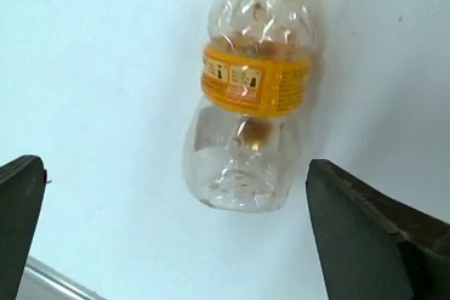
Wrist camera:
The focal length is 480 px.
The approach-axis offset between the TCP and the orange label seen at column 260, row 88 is 3 in.
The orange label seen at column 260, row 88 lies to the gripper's right.
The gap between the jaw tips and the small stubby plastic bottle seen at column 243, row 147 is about 5 in.
